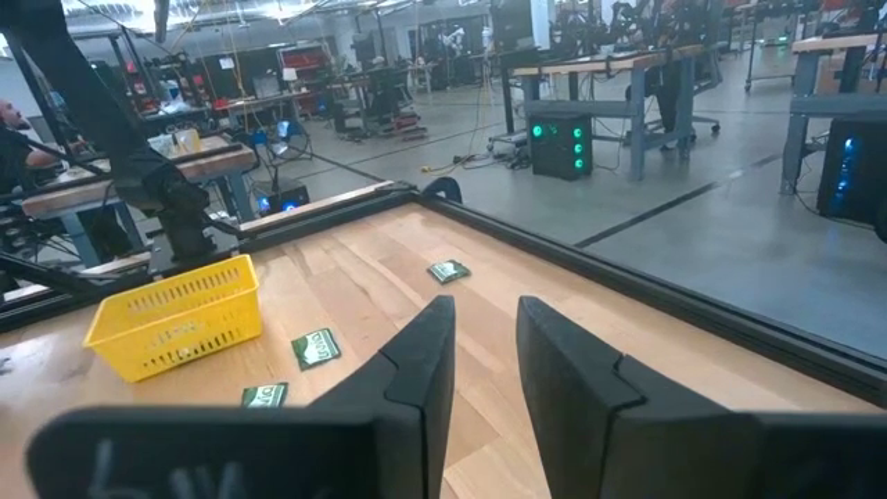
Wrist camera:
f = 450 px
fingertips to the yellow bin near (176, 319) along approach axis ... 27.6 cm
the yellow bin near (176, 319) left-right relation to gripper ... left
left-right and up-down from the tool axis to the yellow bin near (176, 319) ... left: 26.5 cm, then down: 15.7 cm
